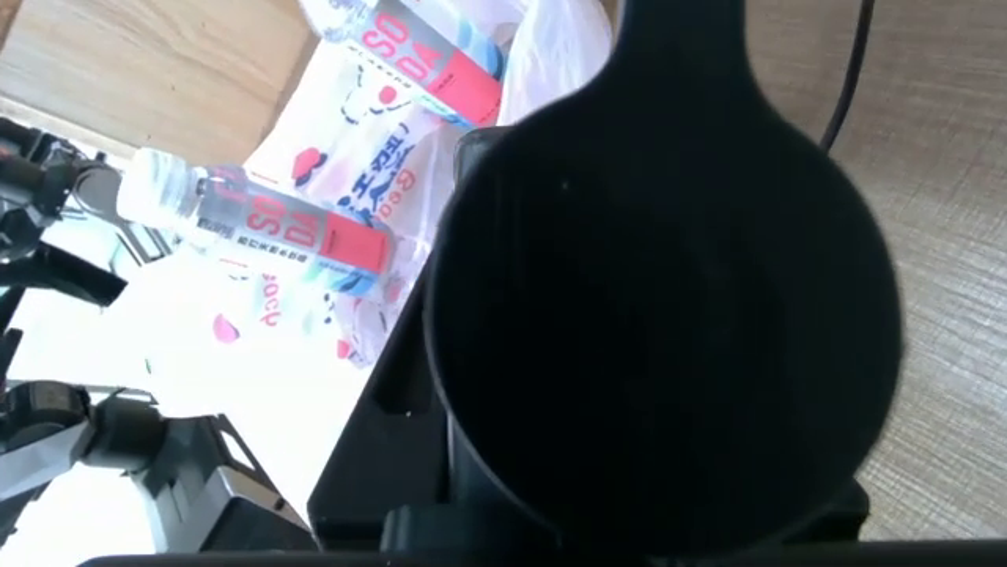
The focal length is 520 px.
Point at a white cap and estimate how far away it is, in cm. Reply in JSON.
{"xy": [154, 183], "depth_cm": 26.7}
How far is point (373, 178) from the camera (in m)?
0.409
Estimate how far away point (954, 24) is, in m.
0.228
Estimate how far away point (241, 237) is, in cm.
29.1
